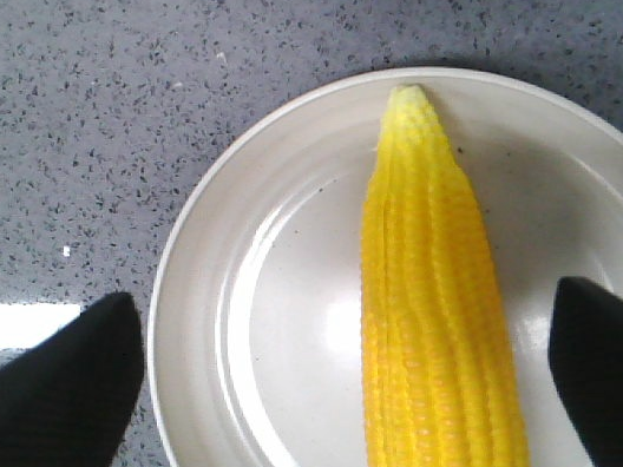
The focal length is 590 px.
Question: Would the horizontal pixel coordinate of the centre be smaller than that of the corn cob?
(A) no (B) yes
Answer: (B) yes

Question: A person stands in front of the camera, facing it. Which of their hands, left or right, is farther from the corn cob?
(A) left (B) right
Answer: (B) right

